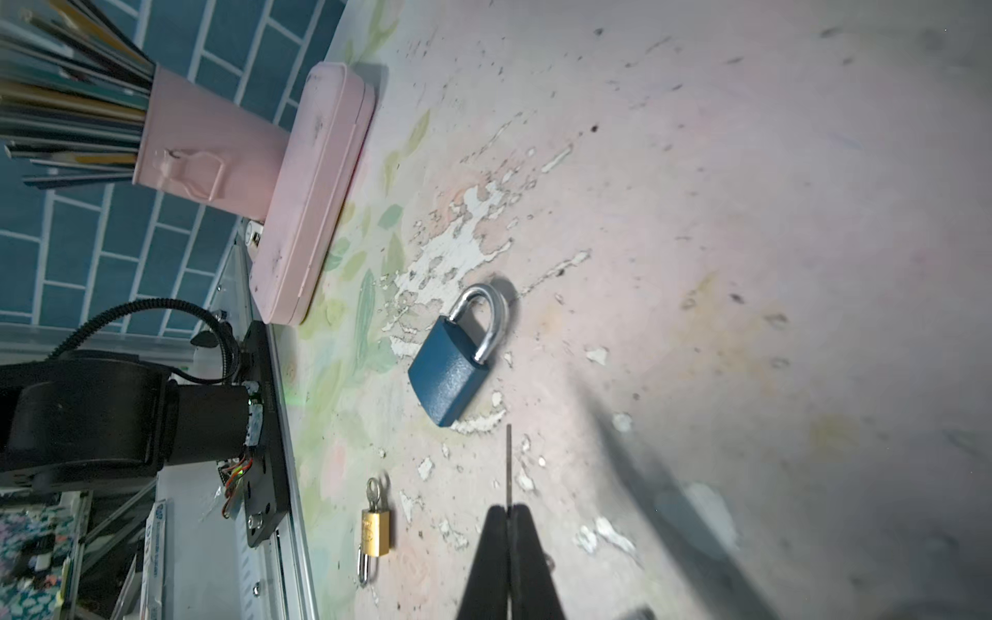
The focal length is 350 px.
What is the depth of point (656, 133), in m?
0.125
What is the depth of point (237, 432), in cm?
30.2
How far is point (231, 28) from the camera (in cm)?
36.9
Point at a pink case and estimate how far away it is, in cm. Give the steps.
Location: (339, 97)
Edges: (266, 321), (348, 68)
Apparent size = √((348 − 266)² + (321 − 68)²) = 266 px
Real size ≈ 19.7 cm
Distance = focal length × real size ÷ apparent size = 350 × 19.7 ÷ 266 = 25.9 cm
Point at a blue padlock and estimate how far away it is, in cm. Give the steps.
Location: (449, 369)
Edges: (425, 409), (495, 289)
Apparent size = √((495 − 425)² + (409 − 289)²) = 139 px
Real size ≈ 6.3 cm
Distance = focal length × real size ÷ apparent size = 350 × 6.3 ÷ 139 = 15.9 cm
